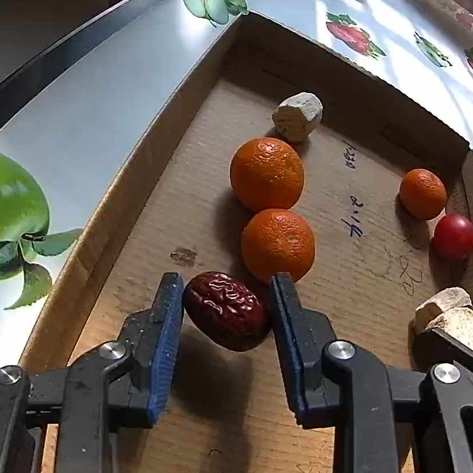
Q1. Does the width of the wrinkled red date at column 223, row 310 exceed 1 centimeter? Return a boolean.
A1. True

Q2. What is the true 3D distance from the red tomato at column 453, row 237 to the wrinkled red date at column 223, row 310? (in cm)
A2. approx 16.1 centimeters

